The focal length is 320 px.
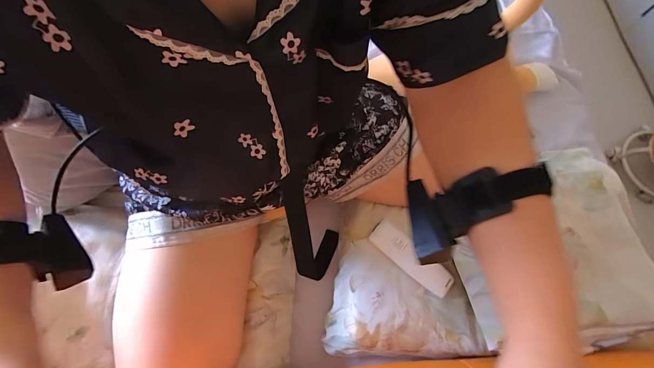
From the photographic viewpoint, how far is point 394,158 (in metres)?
0.510

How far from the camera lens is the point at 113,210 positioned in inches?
24.40

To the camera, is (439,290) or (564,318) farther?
(439,290)

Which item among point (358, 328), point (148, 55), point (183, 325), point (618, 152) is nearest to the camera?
point (148, 55)

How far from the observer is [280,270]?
572 millimetres

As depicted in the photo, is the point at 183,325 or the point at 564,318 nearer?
the point at 564,318

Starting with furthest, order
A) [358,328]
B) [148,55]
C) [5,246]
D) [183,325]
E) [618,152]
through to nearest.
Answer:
1. [618,152]
2. [358,328]
3. [183,325]
4. [5,246]
5. [148,55]

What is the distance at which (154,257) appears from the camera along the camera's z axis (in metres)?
0.437

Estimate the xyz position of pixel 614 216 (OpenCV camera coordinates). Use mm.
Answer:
(475, 54, 527)

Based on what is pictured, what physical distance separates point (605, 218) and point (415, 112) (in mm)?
476

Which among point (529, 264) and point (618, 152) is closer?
point (529, 264)

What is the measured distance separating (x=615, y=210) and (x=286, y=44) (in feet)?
1.954

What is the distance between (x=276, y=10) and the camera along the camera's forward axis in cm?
22.1

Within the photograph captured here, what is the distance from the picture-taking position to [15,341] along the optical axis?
22.4 cm

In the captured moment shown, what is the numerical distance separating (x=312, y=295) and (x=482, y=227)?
434mm

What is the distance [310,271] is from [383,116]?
0.961ft

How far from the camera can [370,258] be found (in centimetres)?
55.0

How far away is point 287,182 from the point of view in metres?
0.455

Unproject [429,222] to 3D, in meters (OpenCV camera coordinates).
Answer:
(0.085, 0.032, 0.266)

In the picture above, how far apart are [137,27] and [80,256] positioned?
0.771ft

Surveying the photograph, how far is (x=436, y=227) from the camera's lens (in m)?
0.260

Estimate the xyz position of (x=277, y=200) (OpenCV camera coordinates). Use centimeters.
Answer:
(-7.4, 2.5, 47.3)

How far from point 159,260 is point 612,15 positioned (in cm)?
241.3
